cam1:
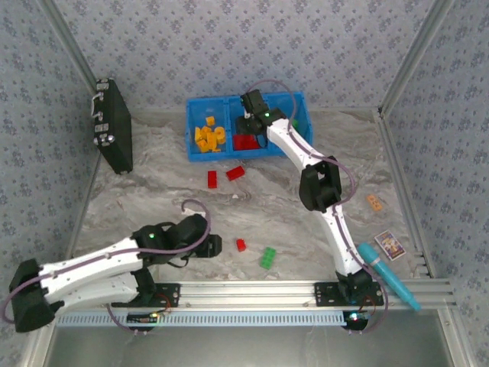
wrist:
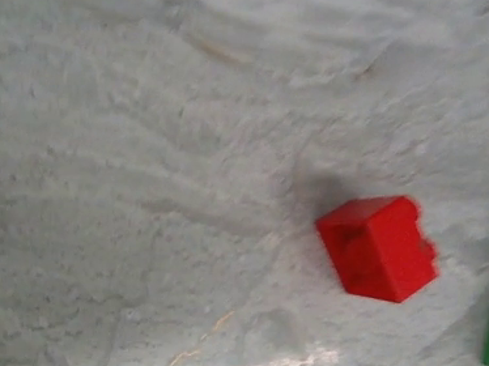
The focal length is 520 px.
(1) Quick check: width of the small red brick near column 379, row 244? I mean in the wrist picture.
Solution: ~34 millimeters.
